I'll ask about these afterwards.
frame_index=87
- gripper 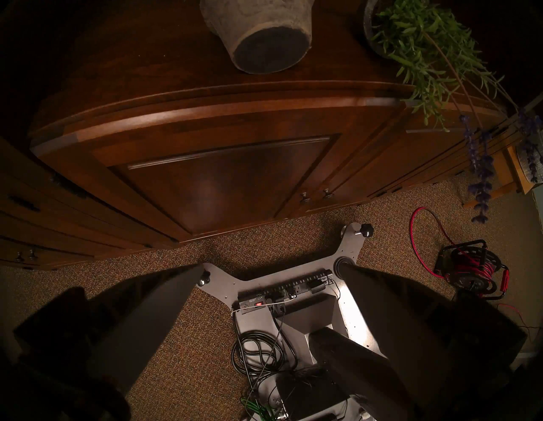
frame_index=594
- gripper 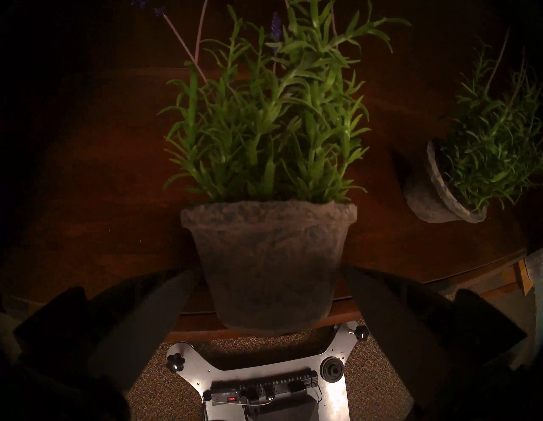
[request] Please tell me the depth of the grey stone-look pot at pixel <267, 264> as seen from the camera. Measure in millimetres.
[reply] 75
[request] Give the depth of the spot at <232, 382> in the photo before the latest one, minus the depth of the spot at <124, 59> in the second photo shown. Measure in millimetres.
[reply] 518
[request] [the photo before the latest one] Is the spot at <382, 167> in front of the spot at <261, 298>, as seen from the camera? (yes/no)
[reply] yes
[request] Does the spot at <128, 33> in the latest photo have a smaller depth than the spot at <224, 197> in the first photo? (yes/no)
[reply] yes
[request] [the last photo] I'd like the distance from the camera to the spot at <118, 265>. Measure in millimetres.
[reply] 136
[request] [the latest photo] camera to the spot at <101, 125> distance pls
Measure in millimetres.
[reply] 182
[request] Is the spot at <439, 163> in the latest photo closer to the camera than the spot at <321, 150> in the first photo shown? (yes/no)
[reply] yes
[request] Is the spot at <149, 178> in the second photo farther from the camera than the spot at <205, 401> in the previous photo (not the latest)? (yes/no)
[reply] no
